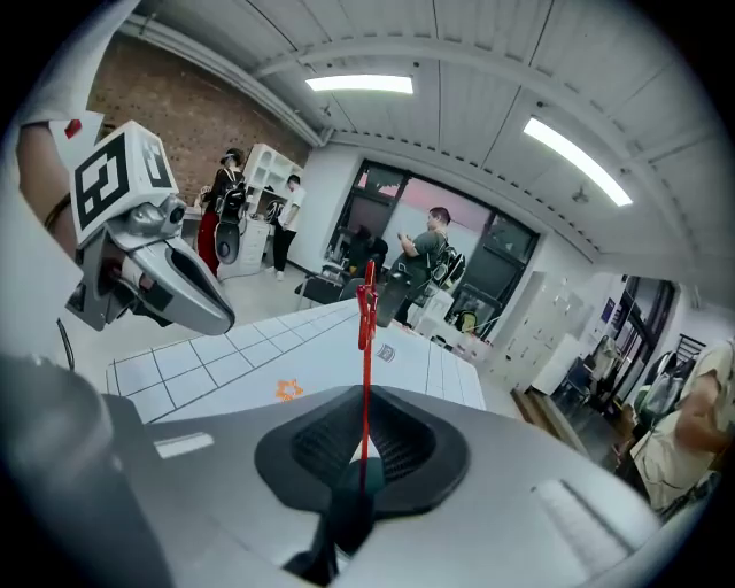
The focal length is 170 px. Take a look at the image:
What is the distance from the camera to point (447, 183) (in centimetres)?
254.5

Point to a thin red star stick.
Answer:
[368, 368]

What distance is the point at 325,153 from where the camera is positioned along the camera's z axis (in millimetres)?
2812

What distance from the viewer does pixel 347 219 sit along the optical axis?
10.866ft

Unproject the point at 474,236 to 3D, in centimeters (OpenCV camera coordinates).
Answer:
(187.8, -109.0, 266.2)

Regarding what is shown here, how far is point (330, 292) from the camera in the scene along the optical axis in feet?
5.323

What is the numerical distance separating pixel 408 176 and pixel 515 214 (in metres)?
1.997

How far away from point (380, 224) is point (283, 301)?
2.210m

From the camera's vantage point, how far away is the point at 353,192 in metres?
3.126

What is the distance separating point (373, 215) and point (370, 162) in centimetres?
112.6

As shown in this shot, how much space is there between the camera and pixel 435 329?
252.0 cm

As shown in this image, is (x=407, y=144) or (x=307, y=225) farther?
(x=307, y=225)

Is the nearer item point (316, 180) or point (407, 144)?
point (407, 144)

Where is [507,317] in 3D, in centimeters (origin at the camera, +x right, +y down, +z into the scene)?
(232.8, 32.4, 243.5)

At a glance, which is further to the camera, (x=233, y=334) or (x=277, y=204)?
(x=277, y=204)

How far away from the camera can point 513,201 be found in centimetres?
200.5

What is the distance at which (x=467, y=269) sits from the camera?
2800 millimetres

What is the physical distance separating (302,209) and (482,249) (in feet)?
11.507
